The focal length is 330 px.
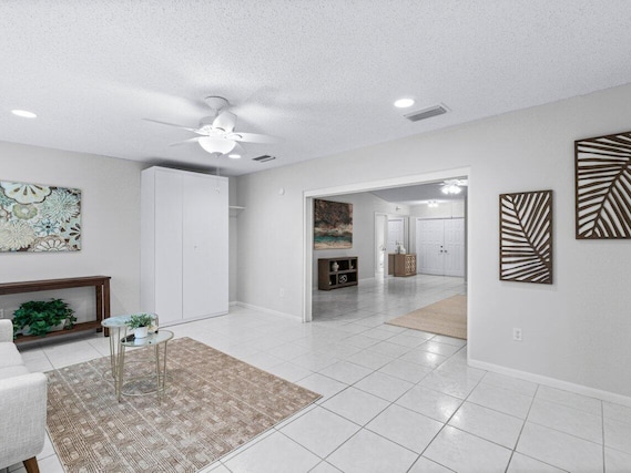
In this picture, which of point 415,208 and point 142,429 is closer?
point 142,429

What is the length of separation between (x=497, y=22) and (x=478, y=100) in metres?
1.09

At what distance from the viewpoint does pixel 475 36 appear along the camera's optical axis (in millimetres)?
1890

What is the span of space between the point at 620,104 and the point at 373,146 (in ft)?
7.78

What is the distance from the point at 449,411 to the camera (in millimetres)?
2406

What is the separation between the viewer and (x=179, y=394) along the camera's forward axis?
2.75 meters

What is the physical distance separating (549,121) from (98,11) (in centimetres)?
335

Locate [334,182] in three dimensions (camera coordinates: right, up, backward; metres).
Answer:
(0.27, 0.77, -4.65)

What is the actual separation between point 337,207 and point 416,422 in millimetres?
6618

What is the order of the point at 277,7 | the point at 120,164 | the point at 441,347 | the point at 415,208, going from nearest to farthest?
the point at 277,7
the point at 441,347
the point at 120,164
the point at 415,208

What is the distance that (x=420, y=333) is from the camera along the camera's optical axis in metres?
4.35

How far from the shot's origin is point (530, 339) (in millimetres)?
2906

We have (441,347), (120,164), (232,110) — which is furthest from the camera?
(120,164)

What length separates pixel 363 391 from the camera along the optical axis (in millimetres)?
2743

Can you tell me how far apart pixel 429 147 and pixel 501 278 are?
157cm

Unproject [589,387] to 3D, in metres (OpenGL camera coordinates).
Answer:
(2.23, -1.23, -2.59)

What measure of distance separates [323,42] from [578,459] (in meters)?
2.89

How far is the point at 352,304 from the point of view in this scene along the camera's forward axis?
6364 mm

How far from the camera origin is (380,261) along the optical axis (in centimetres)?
1044

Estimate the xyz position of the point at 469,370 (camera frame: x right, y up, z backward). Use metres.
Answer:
(1.52, -1.32, -3.16)

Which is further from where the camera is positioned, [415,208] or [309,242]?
[415,208]

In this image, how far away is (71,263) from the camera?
179 inches

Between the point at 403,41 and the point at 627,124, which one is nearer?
the point at 403,41
